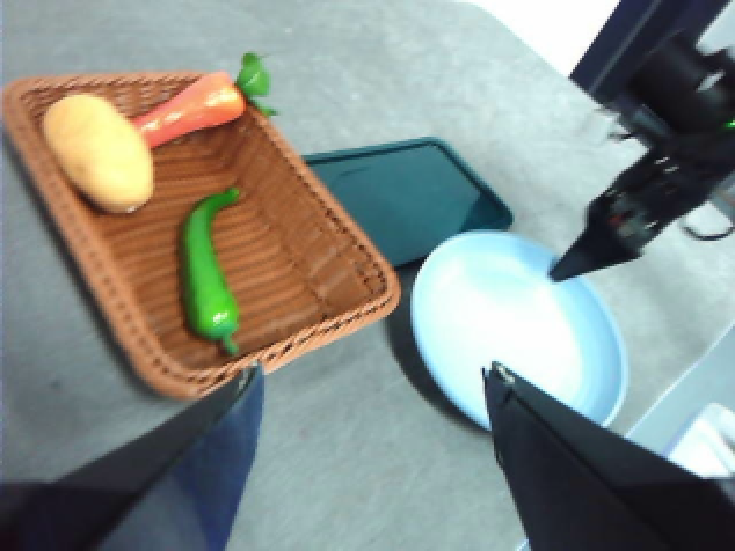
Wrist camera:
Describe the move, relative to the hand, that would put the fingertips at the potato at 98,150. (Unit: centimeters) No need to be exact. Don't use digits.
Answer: left: nineteen centimetres / up: three centimetres / forward: twenty-five centimetres
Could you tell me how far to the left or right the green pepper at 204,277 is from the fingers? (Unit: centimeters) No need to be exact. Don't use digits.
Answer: left: twelve centimetres
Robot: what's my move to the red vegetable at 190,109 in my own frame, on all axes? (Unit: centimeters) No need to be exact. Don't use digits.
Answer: left: sixteen centimetres / up: five centimetres / forward: thirty-four centimetres
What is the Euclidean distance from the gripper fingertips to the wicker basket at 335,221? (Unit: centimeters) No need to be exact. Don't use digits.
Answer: thirty centimetres
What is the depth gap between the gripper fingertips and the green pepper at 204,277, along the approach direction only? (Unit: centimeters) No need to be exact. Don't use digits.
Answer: twenty-two centimetres
